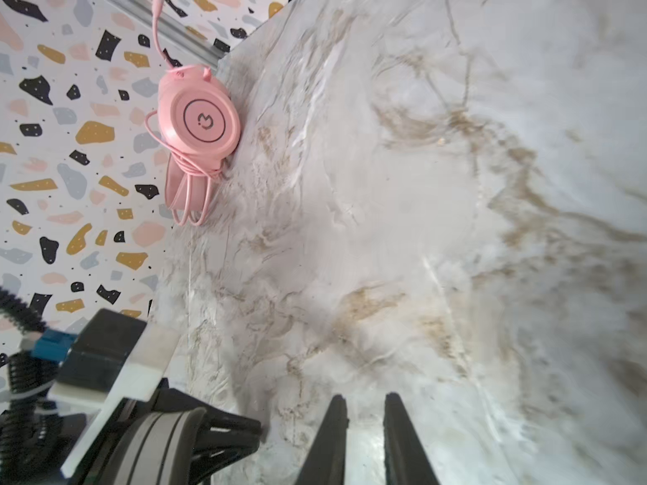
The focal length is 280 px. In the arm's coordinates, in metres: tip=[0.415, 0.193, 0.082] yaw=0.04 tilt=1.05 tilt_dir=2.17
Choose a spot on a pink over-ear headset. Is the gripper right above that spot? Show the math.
Pink over-ear headset: pixel (197, 115)
Where the gripper would land: (449, 392)
Gap right in the picture ~ -0.289 m
Gap up in the picture ~ 0.304 m
Picture right, in the arm's axes = (cos(yaw), sin(yaw)) = (cos(0.04), sin(0.04)) = (0.999, 0.040)
Picture up, in the arm's axes = (-sin(yaw), cos(yaw)) = (-0.040, 0.999)
Move = gap right * picture right + gap up * picture up = -0.289 * (0.999, 0.040) + 0.304 * (-0.040, 0.999) = (-0.301, 0.292) m
Goal = tip + move = (0.415, 0.193) + (-0.301, 0.292) = (0.114, 0.485) m
Length of the move = sqrt((-0.301)**2 + 0.292**2) = 0.419 m
Lined up (within 0.02 m)? 0.419 >= 0.02, so no
